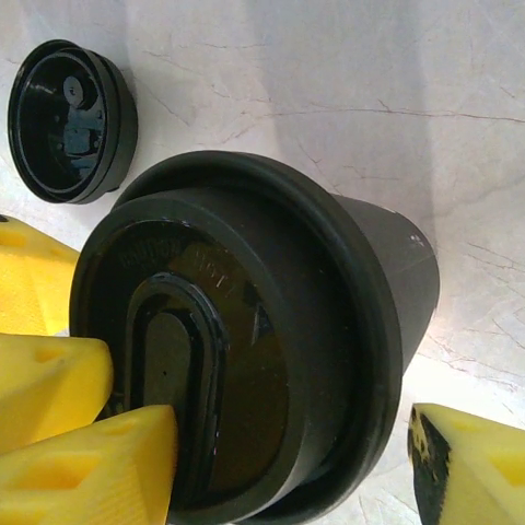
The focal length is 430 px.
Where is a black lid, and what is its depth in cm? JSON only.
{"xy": [73, 119], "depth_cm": 26.2}
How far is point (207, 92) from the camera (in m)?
0.23
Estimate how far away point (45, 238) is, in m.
0.13
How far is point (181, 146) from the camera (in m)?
0.24
